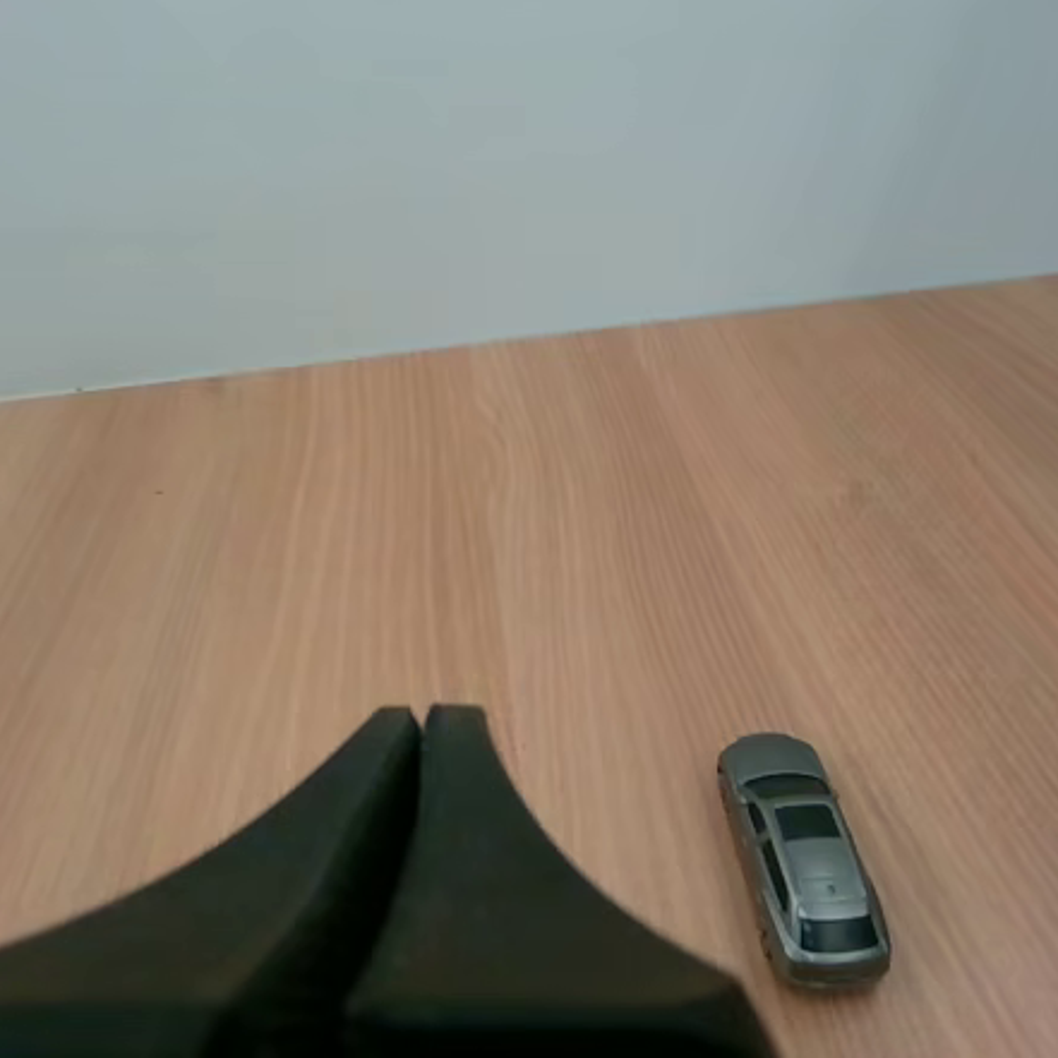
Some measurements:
**From end to end, how long is the small grey toy car, in centimeters? Tell me briefly.**
The longest visible dimension of the small grey toy car is 7 centimetres.

**Let me know the depth of the small grey toy car. In centimeters, please. Tell me briefly.**
Along the camera's viewing axis, the small grey toy car is 21 centimetres out.

**In this image, is the small grey toy car narrower than 5 centimetres? Return a boolean.**
true

